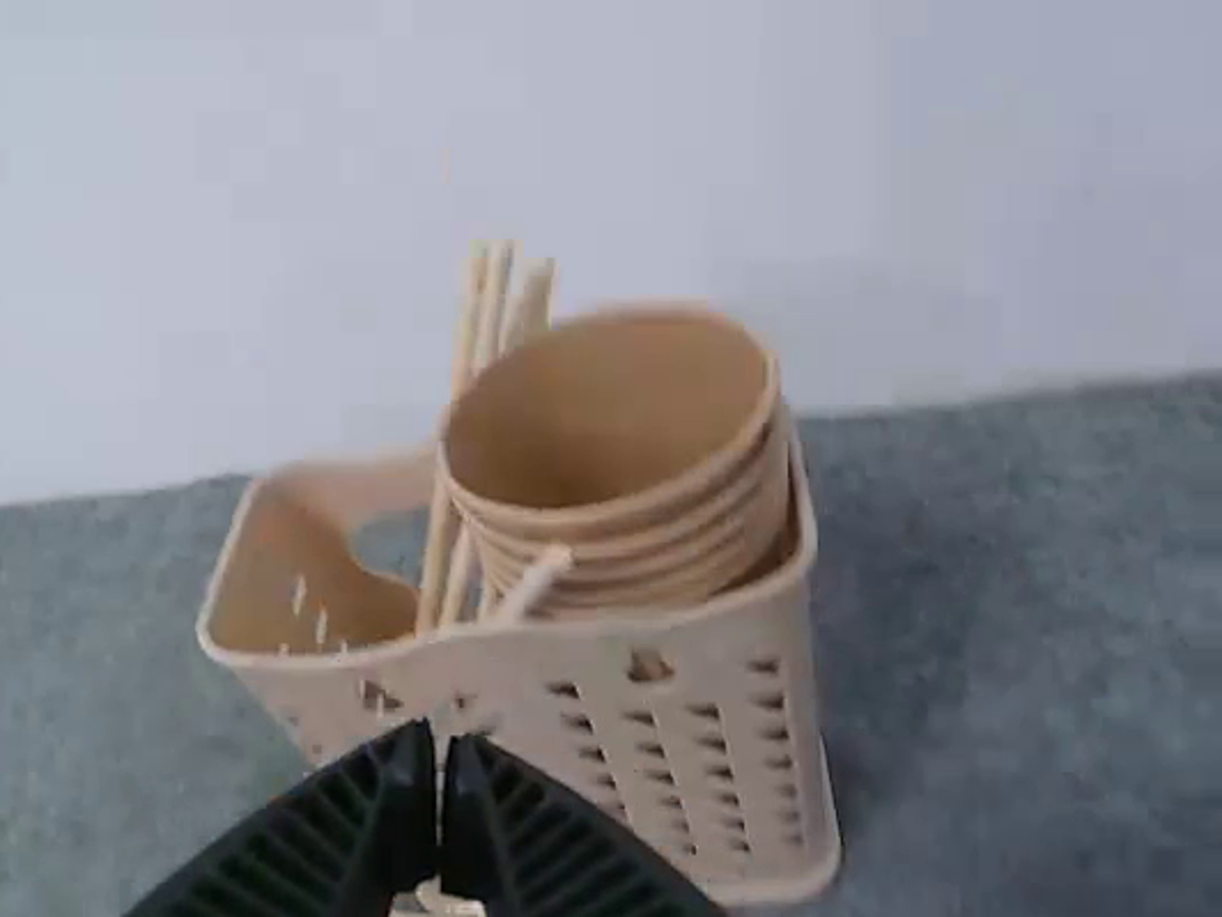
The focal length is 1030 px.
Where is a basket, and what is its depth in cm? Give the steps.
Pixel: (678, 718)
Edge pixels: (248, 689), (811, 668)
Size in the image = √((811 - 248)² + (689 - 668)²) = 563 px
Physical size ≈ 13.6 cm
Depth = focal length · physical size / size in the image = 1030 · 13.6 / 563 = 24.9 cm
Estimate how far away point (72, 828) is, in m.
0.425
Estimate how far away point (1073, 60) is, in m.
0.363
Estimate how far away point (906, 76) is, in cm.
37.9
